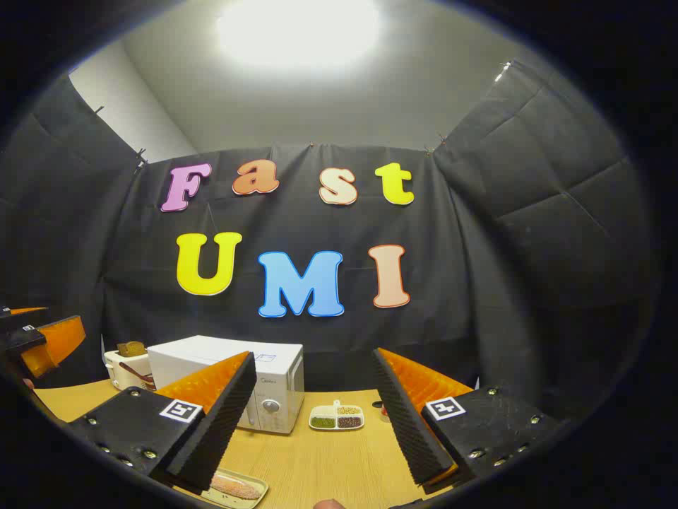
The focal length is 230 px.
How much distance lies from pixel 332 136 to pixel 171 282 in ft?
7.360

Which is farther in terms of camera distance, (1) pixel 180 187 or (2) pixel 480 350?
(1) pixel 180 187

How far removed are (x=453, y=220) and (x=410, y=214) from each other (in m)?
0.206

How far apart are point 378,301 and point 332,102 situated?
207.7 centimetres

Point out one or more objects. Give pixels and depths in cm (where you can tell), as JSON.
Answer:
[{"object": "tabletop", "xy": [318, 459]}, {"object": "food tray", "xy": [234, 487]}, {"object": "white microwave oven", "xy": [281, 384], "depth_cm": 39.9}]

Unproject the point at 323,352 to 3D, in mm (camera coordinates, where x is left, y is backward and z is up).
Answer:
(50, -805, -430)

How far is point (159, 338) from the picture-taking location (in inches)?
28.47

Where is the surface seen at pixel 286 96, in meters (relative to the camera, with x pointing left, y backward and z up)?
(0.437, -1.627, 1.720)

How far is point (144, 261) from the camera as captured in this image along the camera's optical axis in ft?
2.624

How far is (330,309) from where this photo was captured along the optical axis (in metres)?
0.854

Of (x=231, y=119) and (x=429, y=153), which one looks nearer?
(x=429, y=153)

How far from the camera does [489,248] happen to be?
71.9 cm

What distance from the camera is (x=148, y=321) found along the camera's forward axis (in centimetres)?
73.0

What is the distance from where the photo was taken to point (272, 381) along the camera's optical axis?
39.9 centimetres

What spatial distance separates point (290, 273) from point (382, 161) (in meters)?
0.835

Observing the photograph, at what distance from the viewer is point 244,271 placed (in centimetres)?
87.2

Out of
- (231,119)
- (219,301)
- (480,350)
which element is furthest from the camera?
(231,119)

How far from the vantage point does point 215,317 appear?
80.0 cm
